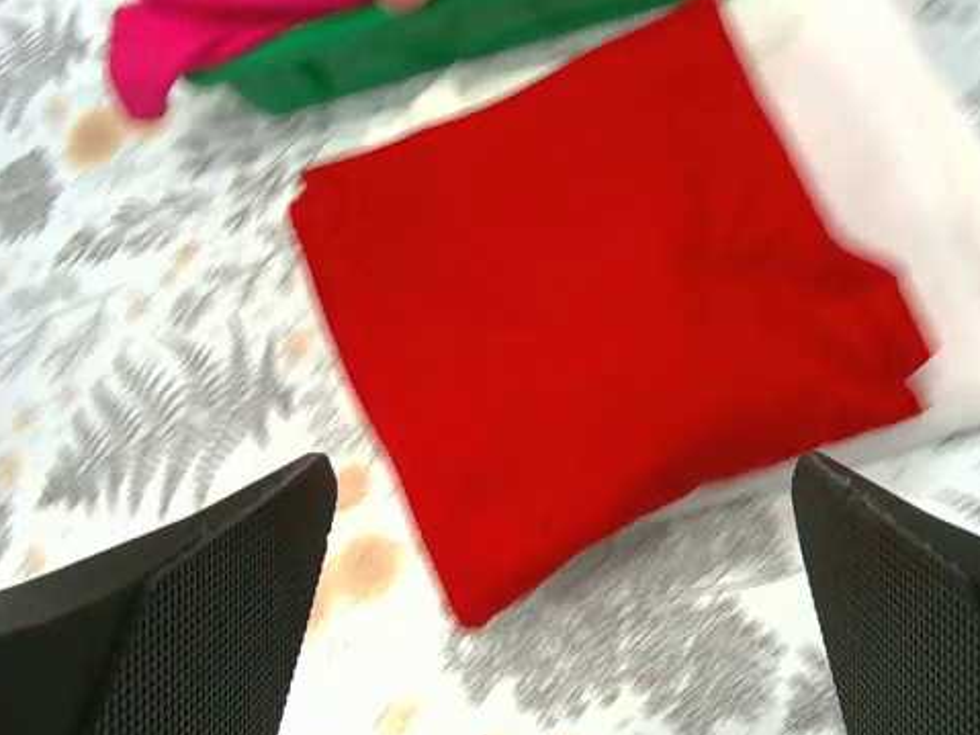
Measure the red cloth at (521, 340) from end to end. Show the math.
Actual span: about 18.5 cm
Edge pixels: (364, 411), (813, 211)
Span in the image = sqrt((813 - 364)^2 + (411 - 211)^2) = 492 px
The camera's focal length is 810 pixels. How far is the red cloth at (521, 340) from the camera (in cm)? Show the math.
Depth = focal length * actual span / span in the image = 810 * 18.5 / 492 = 30.5 cm
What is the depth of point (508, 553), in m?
0.289
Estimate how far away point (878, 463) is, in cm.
32.2
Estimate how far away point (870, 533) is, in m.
0.111
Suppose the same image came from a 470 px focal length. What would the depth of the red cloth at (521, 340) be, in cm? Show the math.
Depth = focal length * actual span / span in the image = 470 * 18.5 / 492 = 17.7 cm
